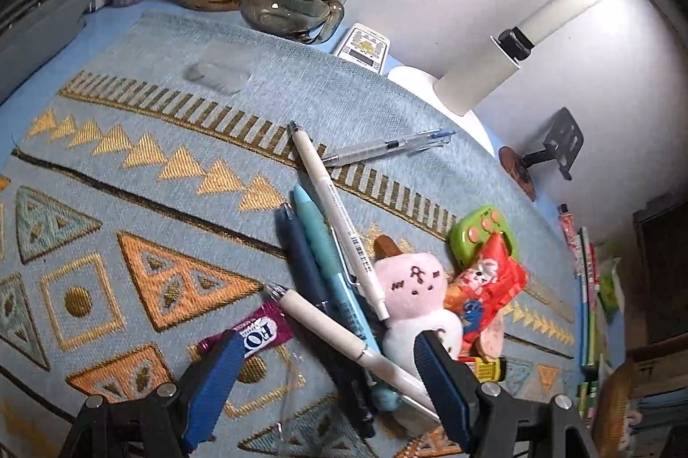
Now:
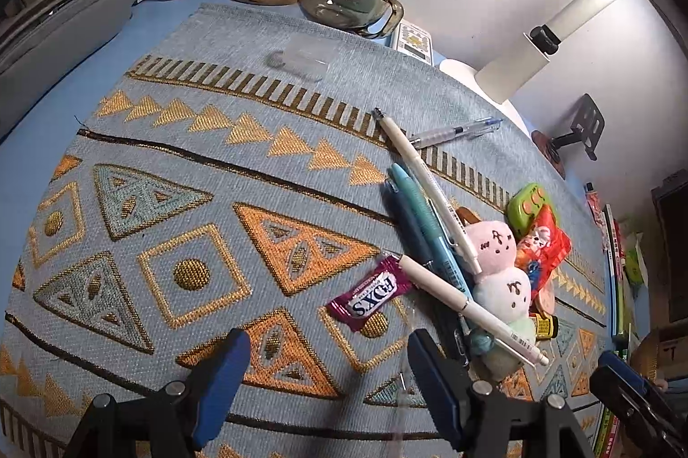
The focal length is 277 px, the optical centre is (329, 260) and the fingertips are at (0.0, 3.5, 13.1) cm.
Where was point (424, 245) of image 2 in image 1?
[318, 282]
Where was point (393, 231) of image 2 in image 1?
[283, 264]
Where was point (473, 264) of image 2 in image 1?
[377, 308]
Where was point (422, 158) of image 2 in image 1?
[336, 178]
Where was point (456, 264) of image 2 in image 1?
[358, 307]
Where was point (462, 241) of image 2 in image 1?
[365, 280]
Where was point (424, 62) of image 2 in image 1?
[368, 68]
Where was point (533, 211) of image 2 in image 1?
[481, 239]
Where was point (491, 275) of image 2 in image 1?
[406, 319]
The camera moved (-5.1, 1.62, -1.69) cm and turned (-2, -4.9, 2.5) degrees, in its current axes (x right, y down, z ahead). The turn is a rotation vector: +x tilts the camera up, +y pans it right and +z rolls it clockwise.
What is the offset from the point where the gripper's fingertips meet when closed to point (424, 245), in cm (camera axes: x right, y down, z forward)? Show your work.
Match in image 1: (318, 282)
Lens distortion: small
With the camera's turn undone = (318, 282) rotated by (2, 4.9, -2.5) degrees = (342, 272)
Disparity in x = 342 - 424 = -82 px
Pixels from centre = 342 - 329 = 13 px
Depth = (focal length * move right - pixels from centre * move ahead) / disparity = (277 * (-5.1) - 13 * (-1.69)) / (-82) = (-1412.7 - (-21.97)) / (-82) = -1390.73 / (-82) = 17.0 cm
Right of the camera ≈ 6.1 cm
Down from the camera ≈ -1.0 cm
From the fingertips = (right, down, depth) - fingertips = (6.1, -1.0, 17.0) - (0.0, 3.5, 13.1) = (6.1, -4.5, 3.9) cm
Between the fingers? no
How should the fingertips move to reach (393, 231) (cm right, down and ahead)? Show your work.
Match in image 1: (283, 264)
Lens distortion: small
With the camera's turn undone = (283, 264) rotated by (2, 4.9, -2.5) degrees = (307, 256)
Disparity in x = 307 - 393 = -86 px
Pixels from centre = 307 - 329 = -22 px
Depth = (focal length * move right - pixels from centre * move ahead) / disparity = (277 * (-5.1) - (-22) * (-1.69)) / (-86) = (-1412.7 - 37.18) / (-86) = -1449.88 / (-86) = 16.9 cm
Right of the camera = (x - centre x) * depth / focal length = (393 - 329) * 16.9 / 277 = 3.9 cm
Down from the camera = (y - centre y) * depth / focal length = (231 - 260) * 16.9 / 277 = -1.8 cm
From the fingertips = (right, down, depth) - fingertips = (3.9, -1.8, 16.9) - (0.0, 3.5, 13.1) = (3.9, -5.3, 3.8) cm
Between the fingers? no
